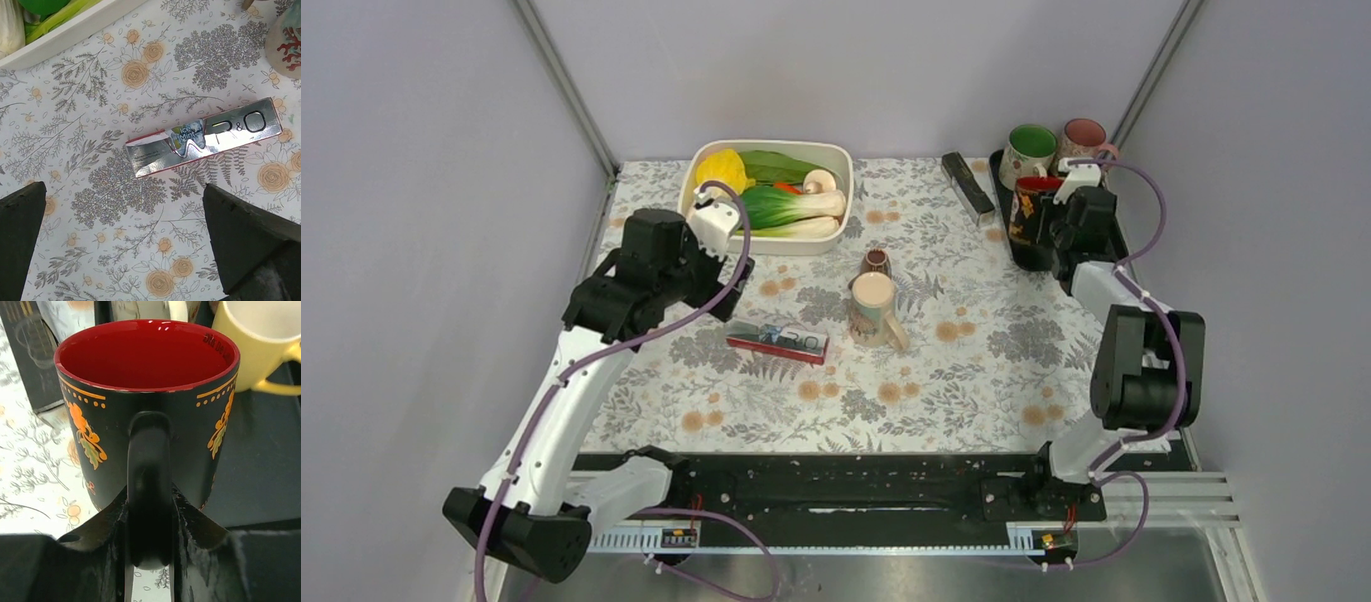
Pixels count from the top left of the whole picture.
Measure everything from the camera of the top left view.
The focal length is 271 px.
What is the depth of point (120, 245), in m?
0.40
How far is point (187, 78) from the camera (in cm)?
37.8
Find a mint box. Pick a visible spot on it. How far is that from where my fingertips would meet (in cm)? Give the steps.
Where the fingertips would meet: at (122, 187), depth ≈ 14.9 cm
Mint box: at (204, 138), depth ≈ 33.3 cm
Ahead = object depth − fingertip depth = 33.3 − 14.9 = 18.4 cm
Right of the fingertips ≈ 9.9 cm
Down from the fingertips ≈ -3.7 cm
Distance = √(ahead² + right² + down²) = √(18.4² + 9.9² + (-3.7)²) = 21.2 cm
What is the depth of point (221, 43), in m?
0.37
